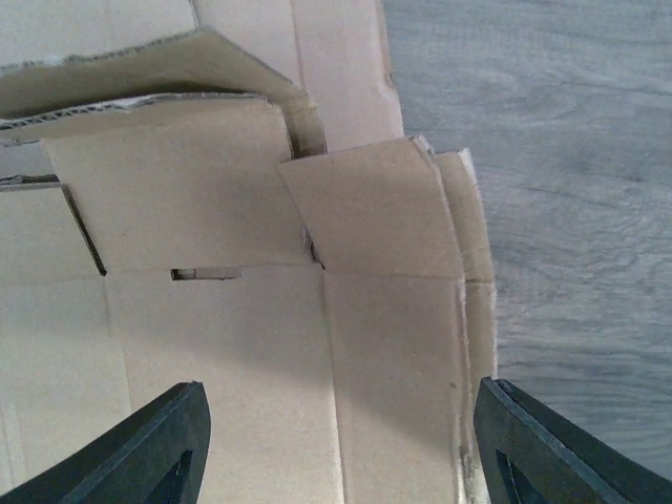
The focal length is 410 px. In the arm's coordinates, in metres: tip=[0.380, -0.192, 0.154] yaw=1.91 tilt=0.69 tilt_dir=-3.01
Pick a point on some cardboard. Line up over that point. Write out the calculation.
Cardboard: at (45, 247)
Going straight down, the gripper lands at: (300, 376)
Gap right in the image: about -0.111 m
Gap up in the image: about 0.056 m
Image right, in the arm's axes = (cos(yaw), sin(yaw)) = (cos(1.91), sin(1.91)) = (-0.333, 0.943)
Image up, in the arm's axes = (-sin(yaw), cos(yaw)) = (-0.943, -0.333)
Move = gap right * image right + gap up * image up = -0.111 * (-0.333, 0.943) + 0.056 * (-0.943, -0.333) = (-0.016, -0.123) m
New position = tip + move = (0.380, -0.192) + (-0.016, -0.123) = (0.364, -0.315) m
Distance to move = sqrt((-0.016)^2 + (-0.123)^2) = 0.124 m
Lined up before the move (within 0.02 m)? 0.124 >= 0.02, so no
